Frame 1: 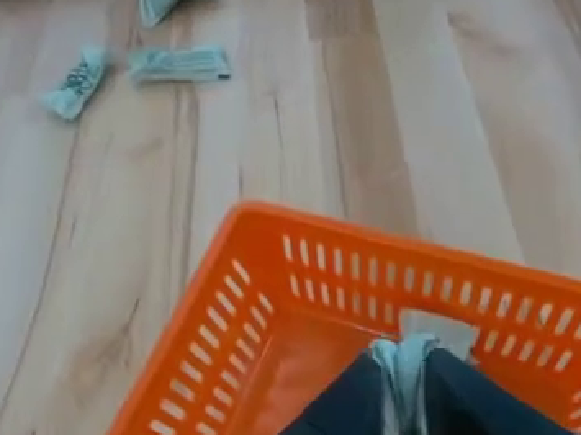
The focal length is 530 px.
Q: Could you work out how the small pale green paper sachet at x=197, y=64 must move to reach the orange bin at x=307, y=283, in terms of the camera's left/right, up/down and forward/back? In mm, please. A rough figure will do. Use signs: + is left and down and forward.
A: (-75, 130, -94)
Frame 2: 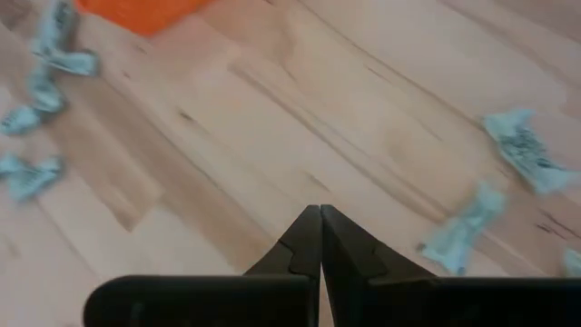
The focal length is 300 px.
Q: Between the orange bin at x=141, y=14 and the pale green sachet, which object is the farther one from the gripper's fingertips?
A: orange bin
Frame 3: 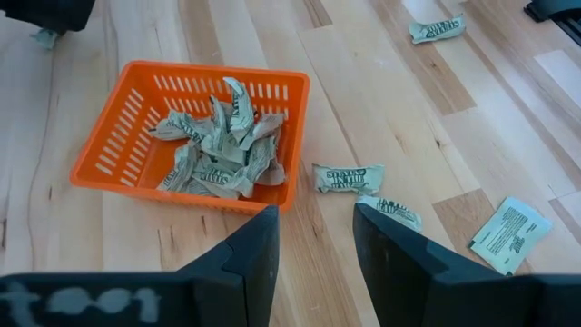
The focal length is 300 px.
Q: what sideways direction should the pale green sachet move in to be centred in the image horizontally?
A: left
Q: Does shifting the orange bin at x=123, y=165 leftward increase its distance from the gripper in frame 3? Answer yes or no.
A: yes
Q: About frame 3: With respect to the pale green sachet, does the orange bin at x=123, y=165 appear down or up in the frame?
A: down
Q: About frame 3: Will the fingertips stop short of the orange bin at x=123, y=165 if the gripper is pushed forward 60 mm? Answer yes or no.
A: yes
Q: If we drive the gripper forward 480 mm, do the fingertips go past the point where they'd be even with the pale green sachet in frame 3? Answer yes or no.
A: yes
